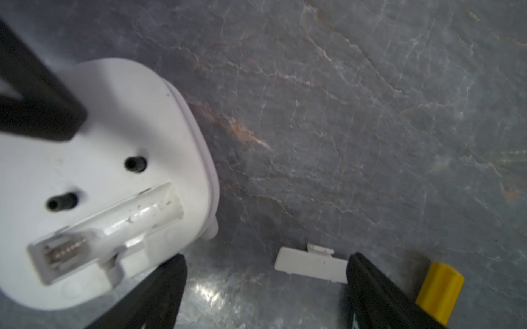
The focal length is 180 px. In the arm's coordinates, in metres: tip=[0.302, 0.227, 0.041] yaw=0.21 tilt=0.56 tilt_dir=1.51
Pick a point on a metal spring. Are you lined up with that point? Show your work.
Metal spring: at (66, 250)
Spot straight below the gripper: (258, 243)
Error right in the image ≈ -0.081 m
Error up in the image ≈ 0.015 m, ignoring height (the point only appears below the landing spot because of the viewpoint)
Image right, in the arm's axes = (cos(yaw), sin(yaw)) = (cos(0.21), sin(0.21)) = (0.978, 0.208)
Image up, in the arm's axes = (-sin(yaw), cos(yaw)) = (-0.208, 0.978)
Move = error right × image right + error up × image up = -0.081 × (0.978, 0.208) + 0.015 × (-0.208, 0.978) = (-0.082, -0.002) m
Goal = tip + move = (0.302, 0.227) + (-0.082, -0.002) = (0.220, 0.225) m
Distance to move = √((-0.082)² + (-0.002)²) = 0.082 m
Lined up (within 0.02 m)? 0.082 ≥ 0.02, so no
